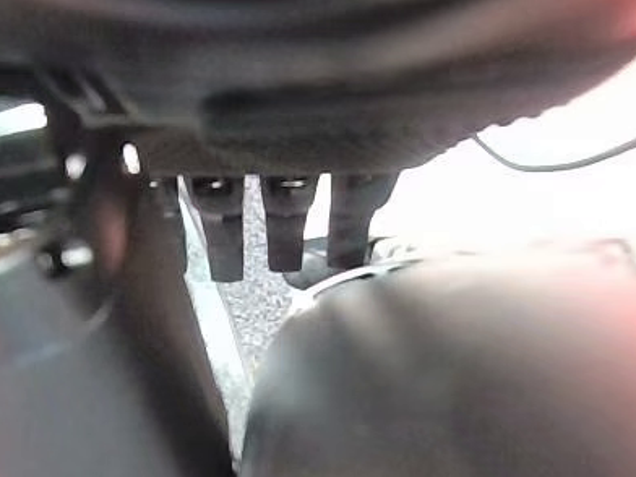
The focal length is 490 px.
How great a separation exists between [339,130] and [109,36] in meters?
0.031

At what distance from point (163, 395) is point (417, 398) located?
4.2 centimetres

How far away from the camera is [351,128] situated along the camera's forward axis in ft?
0.222

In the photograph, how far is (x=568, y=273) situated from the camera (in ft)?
0.355

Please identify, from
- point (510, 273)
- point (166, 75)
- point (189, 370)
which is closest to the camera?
point (166, 75)

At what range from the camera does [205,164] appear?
7.7 centimetres

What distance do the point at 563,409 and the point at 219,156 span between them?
0.063 metres

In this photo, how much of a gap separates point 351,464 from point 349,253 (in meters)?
0.086

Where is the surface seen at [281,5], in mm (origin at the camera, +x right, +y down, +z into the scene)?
(-4, -22, 50)

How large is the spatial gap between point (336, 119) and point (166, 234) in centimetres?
3.0

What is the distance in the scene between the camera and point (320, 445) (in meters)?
0.080

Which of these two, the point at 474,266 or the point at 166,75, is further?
the point at 474,266

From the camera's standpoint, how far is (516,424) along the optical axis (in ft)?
0.246

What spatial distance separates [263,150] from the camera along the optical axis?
71 mm

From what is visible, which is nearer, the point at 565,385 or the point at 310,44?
the point at 310,44

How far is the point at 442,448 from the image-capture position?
7.3 centimetres

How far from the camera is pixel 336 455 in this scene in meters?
0.077

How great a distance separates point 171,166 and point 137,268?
19 mm

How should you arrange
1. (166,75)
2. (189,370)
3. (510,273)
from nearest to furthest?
(166,75), (189,370), (510,273)

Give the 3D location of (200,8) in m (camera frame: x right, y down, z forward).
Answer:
(-0.012, -0.022, 0.049)

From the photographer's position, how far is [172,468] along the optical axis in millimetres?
73

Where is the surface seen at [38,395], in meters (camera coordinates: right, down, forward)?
(-0.036, 0.020, 0.055)
